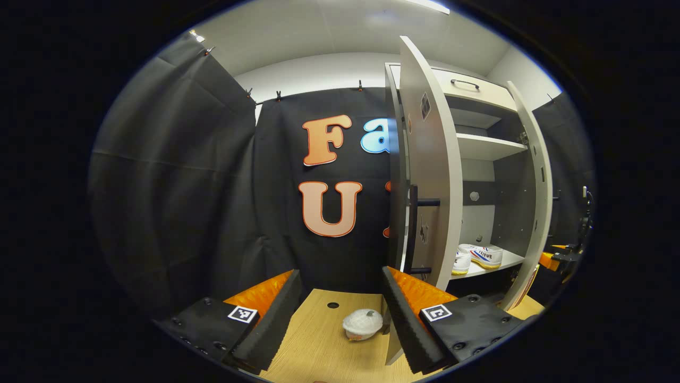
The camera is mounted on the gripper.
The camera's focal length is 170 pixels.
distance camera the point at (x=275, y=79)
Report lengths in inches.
40.5

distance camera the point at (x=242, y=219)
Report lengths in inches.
28.0

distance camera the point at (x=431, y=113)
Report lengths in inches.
7.0

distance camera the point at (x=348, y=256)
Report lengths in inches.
32.0

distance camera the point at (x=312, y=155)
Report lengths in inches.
33.8

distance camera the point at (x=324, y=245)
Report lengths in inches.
32.8

